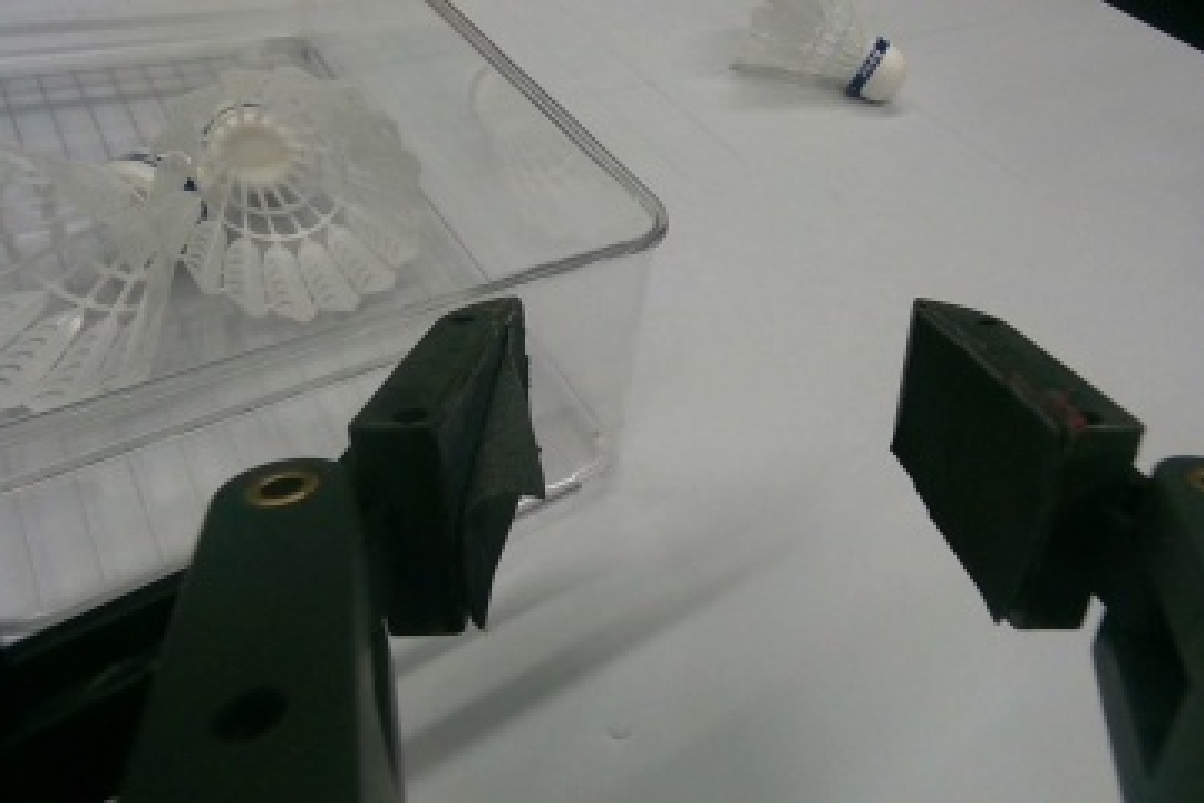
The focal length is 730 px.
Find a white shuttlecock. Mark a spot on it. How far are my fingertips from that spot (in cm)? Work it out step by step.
Where the fingertips would meet: pixel (712, 370), depth ≈ 10.8 cm
White shuttlecock: pixel (302, 242), depth ≈ 22.0 cm
Ahead = object depth − fingertip depth = 22.0 − 10.8 = 11.2 cm
Right of the fingertips ≈ -12.0 cm
Down from the fingertips ≈ -4.4 cm
Straight-line distance = √(ahead² + right² + down²) = √(11.2² + (-12.0)² + (-4.4)²) = 17.0 cm
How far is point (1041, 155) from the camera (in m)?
0.354
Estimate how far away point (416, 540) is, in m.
0.080
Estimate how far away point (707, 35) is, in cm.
37.9
